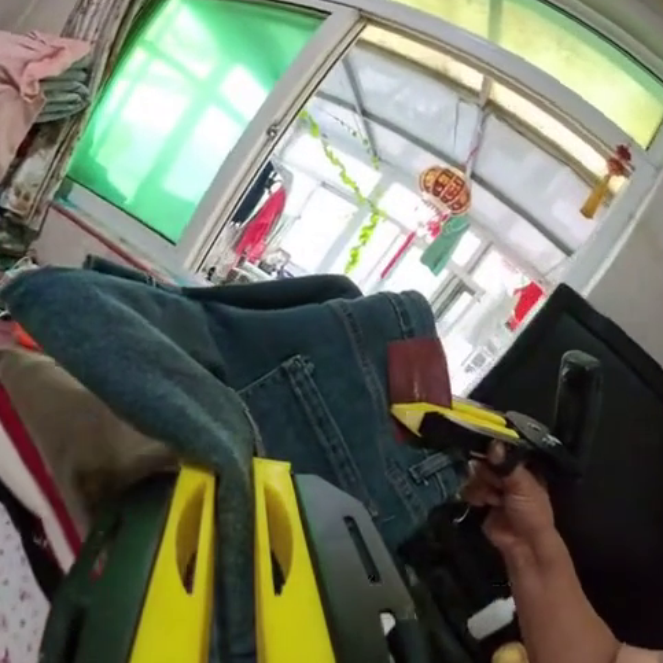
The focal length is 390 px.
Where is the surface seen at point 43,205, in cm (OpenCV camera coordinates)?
(-101.1, -56.3, 119.8)

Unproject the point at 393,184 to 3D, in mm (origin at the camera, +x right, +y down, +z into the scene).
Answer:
(588, -1342, 3557)

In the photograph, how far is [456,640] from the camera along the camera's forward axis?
523 mm

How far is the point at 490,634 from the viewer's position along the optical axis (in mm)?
541

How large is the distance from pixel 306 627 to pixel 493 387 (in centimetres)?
66.7

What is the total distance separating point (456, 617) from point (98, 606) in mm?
728

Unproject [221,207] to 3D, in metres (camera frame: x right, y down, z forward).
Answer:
(-0.346, -0.432, 1.289)

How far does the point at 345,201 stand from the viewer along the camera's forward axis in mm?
3672

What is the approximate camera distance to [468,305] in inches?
137.03

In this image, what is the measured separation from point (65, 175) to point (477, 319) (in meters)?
3.133

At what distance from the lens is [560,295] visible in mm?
638

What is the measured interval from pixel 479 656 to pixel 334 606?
2.403 ft

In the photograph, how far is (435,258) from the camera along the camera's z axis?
3243 mm

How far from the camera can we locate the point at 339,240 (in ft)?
12.191

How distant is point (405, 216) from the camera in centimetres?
351.9

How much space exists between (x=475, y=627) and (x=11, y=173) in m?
1.882

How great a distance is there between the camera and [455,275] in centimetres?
343.4
